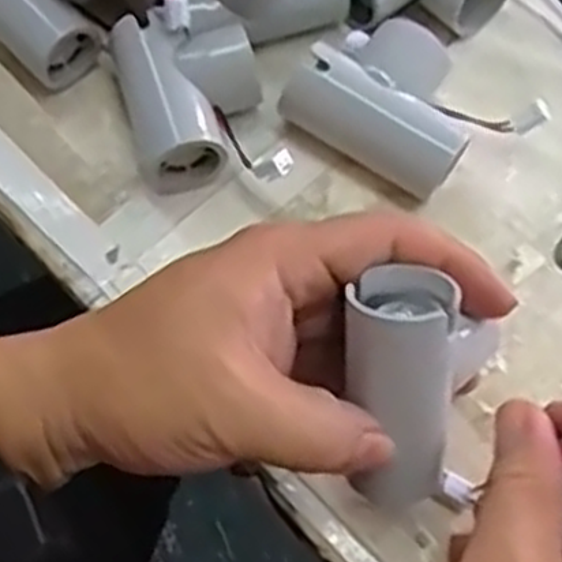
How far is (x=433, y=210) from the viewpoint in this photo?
1.391ft

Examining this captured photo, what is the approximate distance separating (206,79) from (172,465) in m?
0.176

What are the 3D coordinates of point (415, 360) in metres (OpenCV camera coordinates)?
(0.041, 0.025, 0.313)

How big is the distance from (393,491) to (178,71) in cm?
19.0

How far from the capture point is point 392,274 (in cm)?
32.5

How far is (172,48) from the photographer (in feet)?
1.347

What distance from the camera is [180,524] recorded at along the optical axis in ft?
3.583

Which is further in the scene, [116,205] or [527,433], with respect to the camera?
[116,205]

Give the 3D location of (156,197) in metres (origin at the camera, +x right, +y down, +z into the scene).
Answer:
(-0.053, -0.035, 0.415)

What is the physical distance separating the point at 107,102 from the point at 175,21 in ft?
0.192

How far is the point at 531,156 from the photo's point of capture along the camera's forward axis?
429mm

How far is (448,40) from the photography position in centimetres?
45.8

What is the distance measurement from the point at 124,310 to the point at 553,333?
17.2cm

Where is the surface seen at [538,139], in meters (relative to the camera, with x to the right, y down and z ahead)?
(0.106, -0.059, 0.430)

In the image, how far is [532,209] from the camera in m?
0.422

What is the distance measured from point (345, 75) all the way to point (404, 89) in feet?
0.103

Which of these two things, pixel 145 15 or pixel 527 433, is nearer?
pixel 527 433

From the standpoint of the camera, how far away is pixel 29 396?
0.315m

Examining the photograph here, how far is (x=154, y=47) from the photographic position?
0.410m

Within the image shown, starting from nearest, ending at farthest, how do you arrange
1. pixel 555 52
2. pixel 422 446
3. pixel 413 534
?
pixel 422 446
pixel 413 534
pixel 555 52

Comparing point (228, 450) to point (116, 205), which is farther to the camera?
point (116, 205)

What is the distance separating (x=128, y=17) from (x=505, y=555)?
261mm

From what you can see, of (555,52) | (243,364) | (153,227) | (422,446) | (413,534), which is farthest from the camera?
(555,52)
